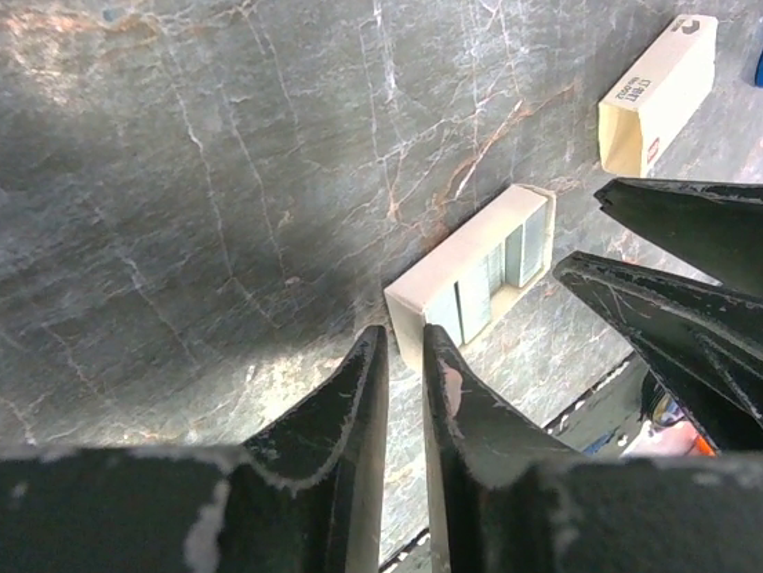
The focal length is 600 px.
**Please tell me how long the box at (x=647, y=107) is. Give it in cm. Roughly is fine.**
6 cm end to end.

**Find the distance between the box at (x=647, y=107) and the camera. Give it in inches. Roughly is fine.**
The box at (x=647, y=107) sits about 8 in away.

